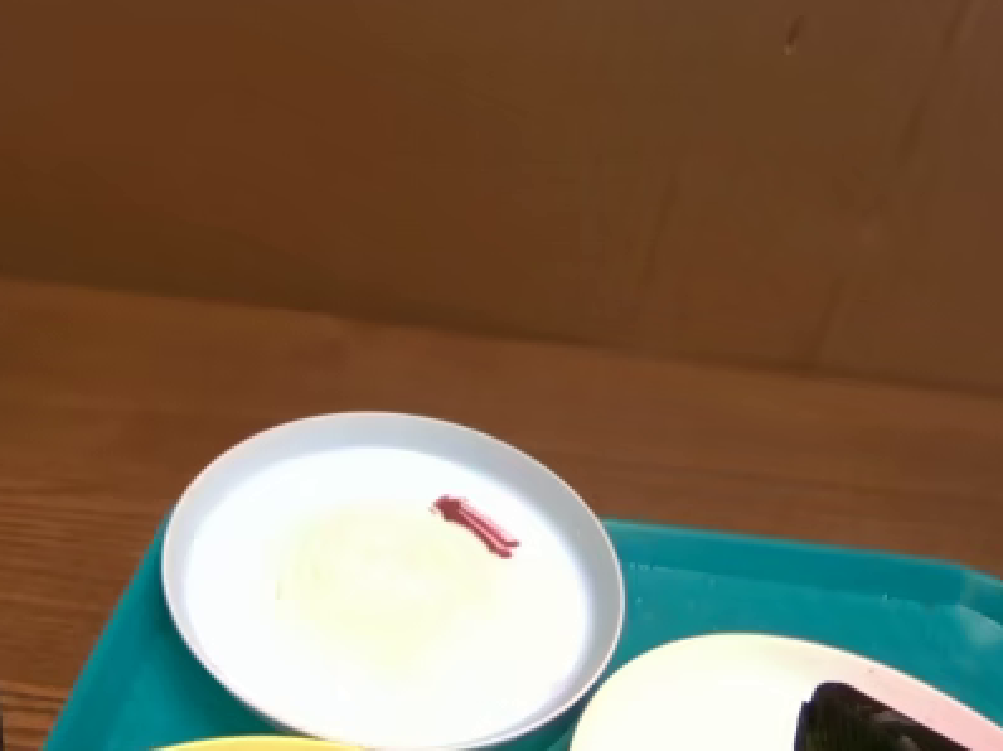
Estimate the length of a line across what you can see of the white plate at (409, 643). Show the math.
Physical size ≈ 18.4 cm
Edges: (167, 529), (619, 634)
Size in pixels = √((619 − 167)² + (634 − 529)²) = 464 px
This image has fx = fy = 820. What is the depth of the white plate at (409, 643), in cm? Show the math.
Depth = focal length × physical size ÷ size in pixels = 820 × 18.4 ÷ 464 = 32.5 cm
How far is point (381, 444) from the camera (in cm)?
40.7
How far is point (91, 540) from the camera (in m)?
0.367
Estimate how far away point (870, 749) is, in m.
0.081
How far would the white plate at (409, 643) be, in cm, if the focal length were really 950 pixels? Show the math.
Depth = focal length × physical size ÷ size in pixels = 950 × 18.4 ÷ 464 = 37.7 cm
